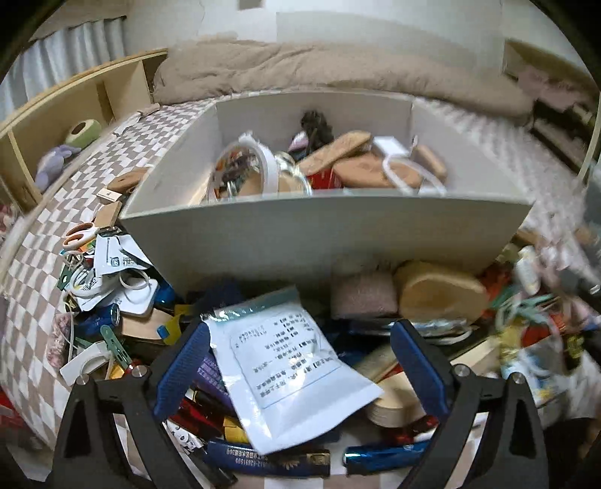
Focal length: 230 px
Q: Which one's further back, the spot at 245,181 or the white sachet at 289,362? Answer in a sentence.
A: Of the pair the spot at 245,181 and the white sachet at 289,362, the one farther out is the spot at 245,181.
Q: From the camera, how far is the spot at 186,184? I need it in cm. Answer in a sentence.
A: The range from the camera to the spot at 186,184 is 20 cm.
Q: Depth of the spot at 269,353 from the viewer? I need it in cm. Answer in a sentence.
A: From the lens, the spot at 269,353 is about 11 cm away.
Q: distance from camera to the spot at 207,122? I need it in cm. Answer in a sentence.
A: From the viewpoint of this photo, the spot at 207,122 is 25 cm away.
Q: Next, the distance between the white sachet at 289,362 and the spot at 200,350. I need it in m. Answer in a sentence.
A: The straight-line distance between the white sachet at 289,362 and the spot at 200,350 is 0.05 m.
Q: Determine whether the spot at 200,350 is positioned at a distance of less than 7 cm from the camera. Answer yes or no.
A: no
